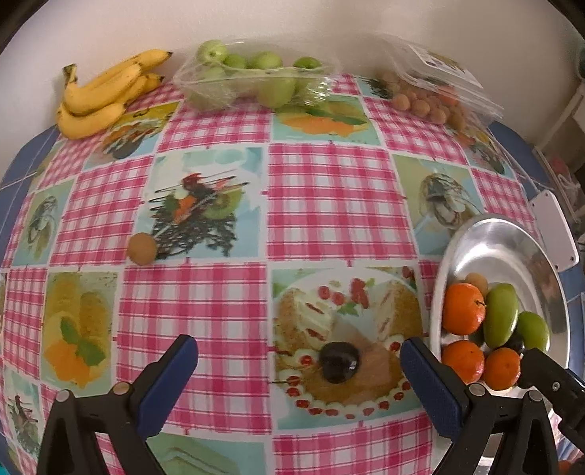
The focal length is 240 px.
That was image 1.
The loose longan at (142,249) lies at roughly 15.6 centimetres from the camera.
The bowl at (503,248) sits 18.3 centimetres from the camera.
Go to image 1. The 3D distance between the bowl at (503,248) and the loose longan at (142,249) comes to 33.1 centimetres.
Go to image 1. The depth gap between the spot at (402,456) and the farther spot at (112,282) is 5.1 centimetres.
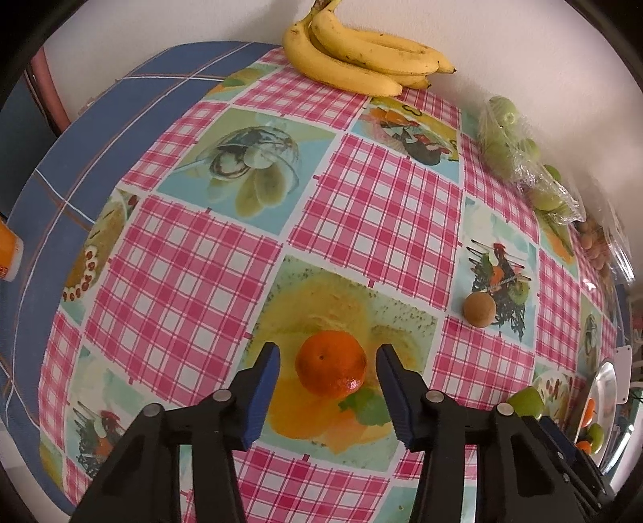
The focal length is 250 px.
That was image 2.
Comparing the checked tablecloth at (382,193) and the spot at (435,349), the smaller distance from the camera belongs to the spot at (435,349).
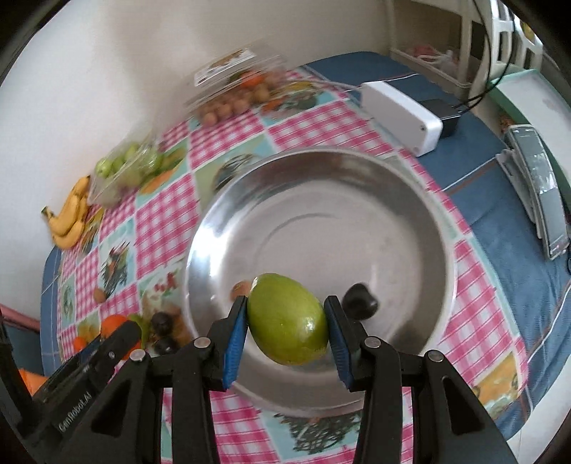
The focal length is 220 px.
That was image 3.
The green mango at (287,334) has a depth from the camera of 9.4 centimetres.
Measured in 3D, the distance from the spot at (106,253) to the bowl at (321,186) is 36.6 centimetres.
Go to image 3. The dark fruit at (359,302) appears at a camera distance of 14.9 centimetres.
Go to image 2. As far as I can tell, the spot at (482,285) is 17.5 centimetres from the camera.
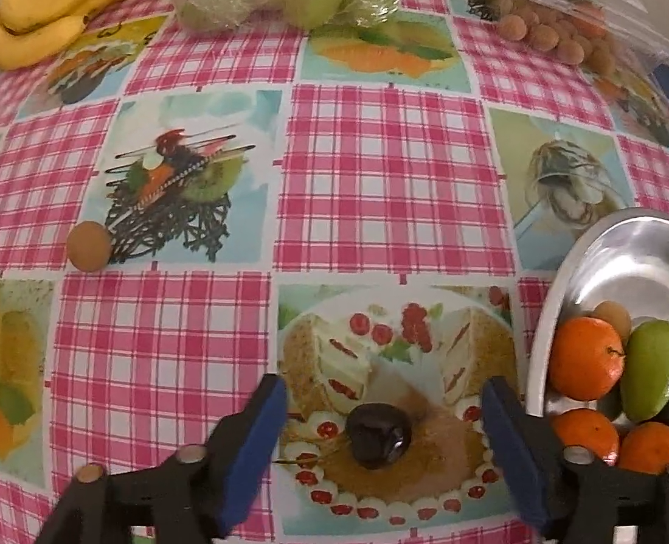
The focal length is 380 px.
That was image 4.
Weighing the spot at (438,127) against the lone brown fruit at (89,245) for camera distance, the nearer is the lone brown fruit at (89,245).
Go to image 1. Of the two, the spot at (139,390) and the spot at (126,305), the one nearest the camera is the spot at (139,390).
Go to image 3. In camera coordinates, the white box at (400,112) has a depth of 18.6 centimetres.
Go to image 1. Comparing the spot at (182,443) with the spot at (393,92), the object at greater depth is the spot at (393,92).
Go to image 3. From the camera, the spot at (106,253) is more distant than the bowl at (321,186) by 7.9 centimetres.
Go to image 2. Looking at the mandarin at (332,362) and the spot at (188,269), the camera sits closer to the mandarin at (332,362).
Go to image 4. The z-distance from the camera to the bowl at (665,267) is 17.3 centimetres.
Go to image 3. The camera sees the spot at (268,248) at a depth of 21.0 centimetres.
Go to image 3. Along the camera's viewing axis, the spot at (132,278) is 25.1 centimetres out.
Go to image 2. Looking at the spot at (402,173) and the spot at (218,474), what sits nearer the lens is the spot at (218,474).
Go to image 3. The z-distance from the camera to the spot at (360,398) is 11.4 centimetres.
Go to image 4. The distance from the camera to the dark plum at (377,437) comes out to 13.3 centimetres.
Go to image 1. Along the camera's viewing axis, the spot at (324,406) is 13.1 centimetres out.
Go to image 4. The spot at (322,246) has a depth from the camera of 17.8 centimetres.
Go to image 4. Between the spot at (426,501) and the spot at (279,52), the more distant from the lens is the spot at (279,52).
